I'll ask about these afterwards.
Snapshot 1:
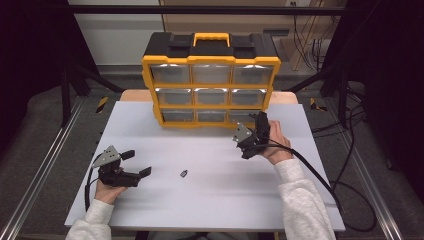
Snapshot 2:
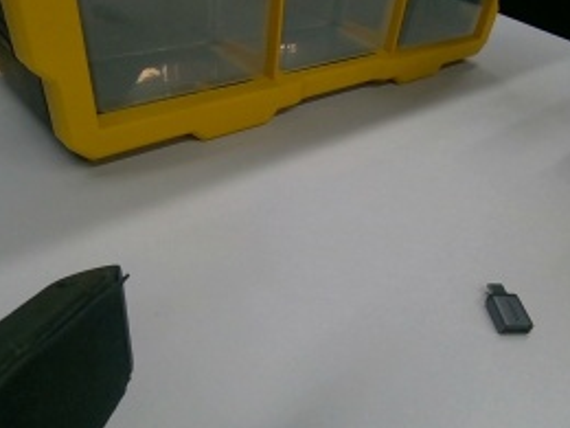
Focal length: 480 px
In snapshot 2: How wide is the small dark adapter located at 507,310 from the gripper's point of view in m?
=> 0.016 m
